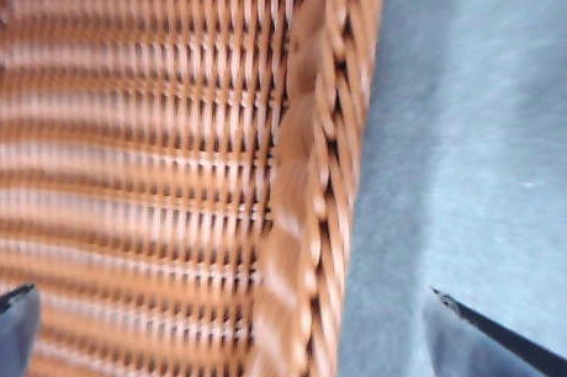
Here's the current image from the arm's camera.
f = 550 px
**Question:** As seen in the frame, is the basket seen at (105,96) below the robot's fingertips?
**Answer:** No.

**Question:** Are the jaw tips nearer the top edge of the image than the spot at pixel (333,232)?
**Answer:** No.

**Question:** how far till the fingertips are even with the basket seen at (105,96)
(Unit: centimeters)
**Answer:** Something like 11 cm.

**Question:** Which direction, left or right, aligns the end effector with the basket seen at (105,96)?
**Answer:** For the basket seen at (105,96), it's left.

